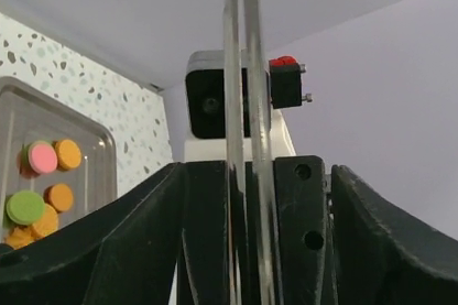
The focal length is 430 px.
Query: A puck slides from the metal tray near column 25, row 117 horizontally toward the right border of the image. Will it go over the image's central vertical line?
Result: Yes.
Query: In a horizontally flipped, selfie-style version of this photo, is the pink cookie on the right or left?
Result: Right.
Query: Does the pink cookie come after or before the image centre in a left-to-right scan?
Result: Before.
